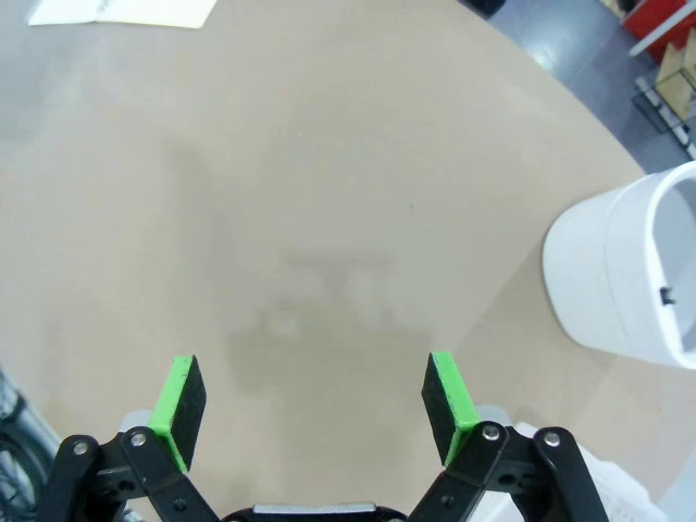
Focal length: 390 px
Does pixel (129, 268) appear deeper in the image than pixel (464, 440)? Yes.
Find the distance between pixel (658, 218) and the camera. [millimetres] Approximately 261mm.
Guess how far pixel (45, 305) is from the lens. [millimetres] Approximately 298mm.
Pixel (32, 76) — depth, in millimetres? Approximately 304mm.
